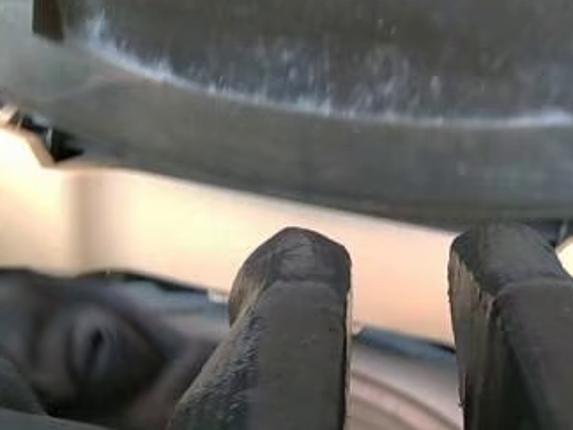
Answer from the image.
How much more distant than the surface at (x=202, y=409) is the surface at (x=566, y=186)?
26.4 centimetres

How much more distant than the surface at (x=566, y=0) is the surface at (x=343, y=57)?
4.9 centimetres

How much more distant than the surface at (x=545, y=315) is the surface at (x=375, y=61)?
29.3 centimetres

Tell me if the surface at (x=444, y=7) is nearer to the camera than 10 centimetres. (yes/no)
No

